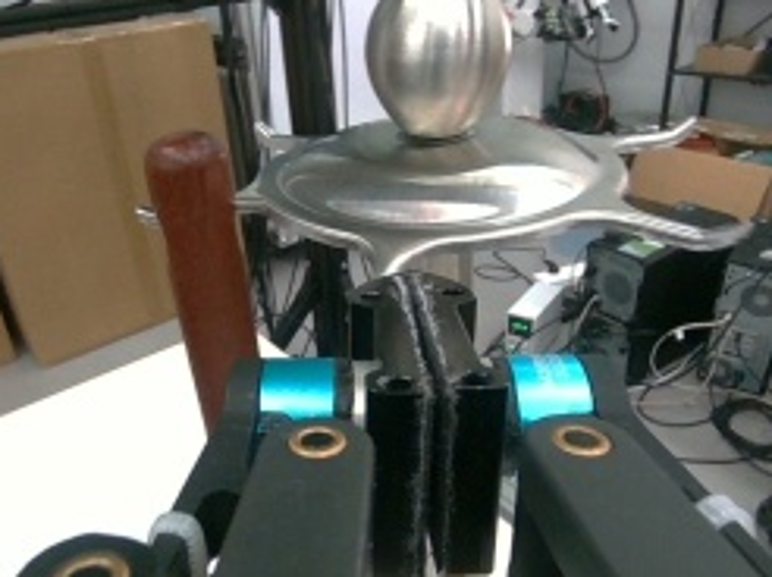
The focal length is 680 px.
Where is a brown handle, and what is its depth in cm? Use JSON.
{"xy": [189, 183], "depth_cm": 14.4}
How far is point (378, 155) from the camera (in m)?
0.154
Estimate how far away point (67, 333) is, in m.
2.064
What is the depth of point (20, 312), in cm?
196.2
